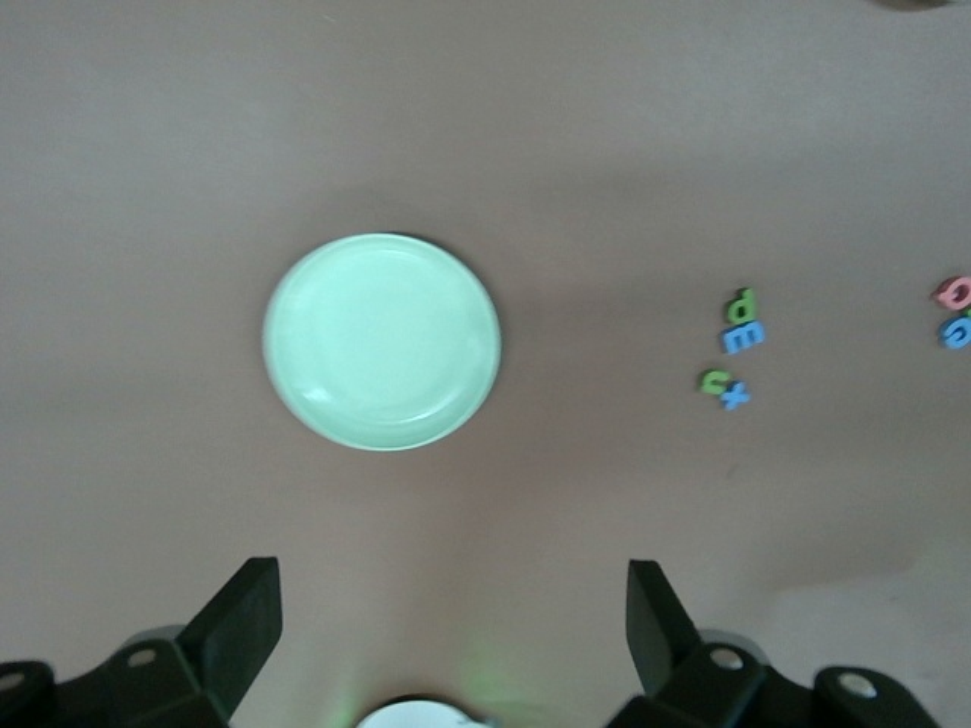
Input: Across and up/down, how far is the green plate at x=383, y=345 from where the TCP is pointing?
Output: 8.8cm to the left; 5.2cm up.
Input: In the direction the fingers point, how far is the green plate at x=383, y=345 ahead of the jaws?
Output: 38.0cm.
